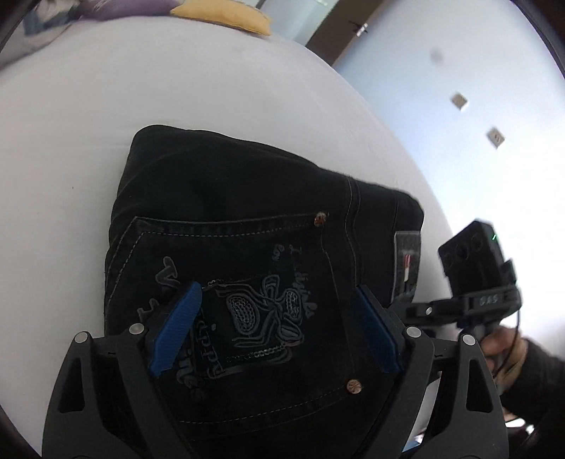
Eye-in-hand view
[request] Give the depth of the spot at pixel x=377, y=118 relative to the camera. Give it in cm. Return JSON.
[reply] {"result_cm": 56}
[request] Tell me how far into the scene the spot at pixel x=447, y=180 sits, measured from the camera. Give it in cm. Return JSON.
[reply] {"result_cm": 117}
[request] The spot at pixel x=423, y=99 and the spot at pixel x=203, y=239: which is further from the camera? Return JSON.
[reply] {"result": "spot at pixel x=423, y=99"}
[request] the spot at pixel x=397, y=80 further from lens than the spot at pixel x=438, y=233
Return JSON.
[reply] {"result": true}
[request] How far is the spot at pixel x=423, y=99 away from the spot at pixel x=447, y=180 in cm? Return JSON.
[reply] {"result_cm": 70}
[request] Can you tell if the spot at pixel x=445, y=150 is more than 60 cm away from the camera? Return JSON.
[reply] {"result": true}
[request] Distance between the spot at pixel x=445, y=150 and the spot at pixel x=203, y=239 please
Give it in cm. Return JSON.
[reply] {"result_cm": 173}
